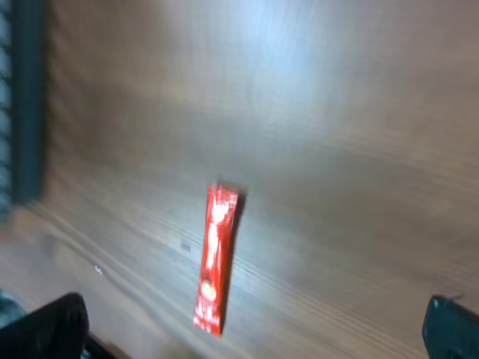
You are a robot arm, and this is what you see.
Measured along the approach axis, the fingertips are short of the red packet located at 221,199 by 20.5 cm.
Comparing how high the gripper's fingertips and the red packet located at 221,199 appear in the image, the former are lower.
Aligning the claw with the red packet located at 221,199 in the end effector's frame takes 3.1 cm left and 7.2 cm down.
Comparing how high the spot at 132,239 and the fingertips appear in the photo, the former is higher.
